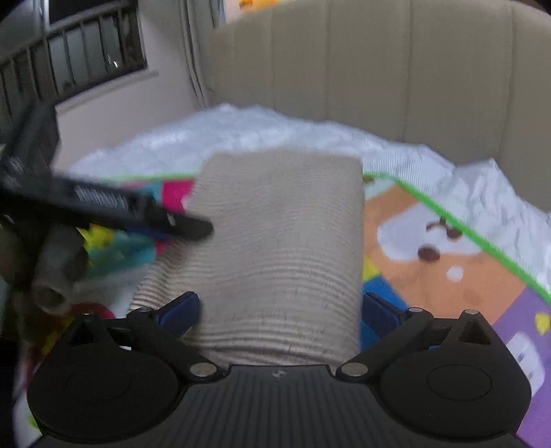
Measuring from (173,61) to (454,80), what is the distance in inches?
65.64

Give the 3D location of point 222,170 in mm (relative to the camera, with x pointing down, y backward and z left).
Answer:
(-52, -212, 47)

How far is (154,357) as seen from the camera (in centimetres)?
5.6

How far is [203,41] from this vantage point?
127.2cm

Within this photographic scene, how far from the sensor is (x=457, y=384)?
0.04m

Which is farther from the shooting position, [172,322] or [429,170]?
[429,170]

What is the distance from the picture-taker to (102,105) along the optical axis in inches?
46.00

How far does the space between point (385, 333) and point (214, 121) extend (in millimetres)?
674

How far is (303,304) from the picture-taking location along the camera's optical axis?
0.11 meters

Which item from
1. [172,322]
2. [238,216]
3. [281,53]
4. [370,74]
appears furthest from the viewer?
[281,53]

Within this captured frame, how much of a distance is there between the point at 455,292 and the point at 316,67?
0.51 meters

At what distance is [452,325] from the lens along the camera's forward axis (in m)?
0.07

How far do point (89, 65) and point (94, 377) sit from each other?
1.89 m

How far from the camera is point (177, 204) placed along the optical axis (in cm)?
31.6

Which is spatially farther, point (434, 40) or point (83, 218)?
point (434, 40)

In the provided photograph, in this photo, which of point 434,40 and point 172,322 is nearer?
point 172,322

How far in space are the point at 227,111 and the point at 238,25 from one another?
28.7 centimetres

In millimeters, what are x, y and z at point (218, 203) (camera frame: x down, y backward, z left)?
(-20, -180, 42)

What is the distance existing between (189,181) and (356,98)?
1.151 feet

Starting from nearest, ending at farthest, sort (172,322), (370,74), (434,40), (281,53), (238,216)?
(172,322), (238,216), (434,40), (370,74), (281,53)

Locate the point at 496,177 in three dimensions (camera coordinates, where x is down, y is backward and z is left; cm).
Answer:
(-7.5, -25.9, -30.4)

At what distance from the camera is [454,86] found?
286 millimetres

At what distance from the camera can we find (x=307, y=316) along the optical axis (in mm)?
106
